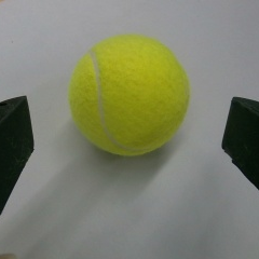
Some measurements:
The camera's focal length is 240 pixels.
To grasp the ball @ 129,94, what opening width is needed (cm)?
approximately 6.2 centimetres

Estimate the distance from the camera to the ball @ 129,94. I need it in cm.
approximately 10.5 centimetres

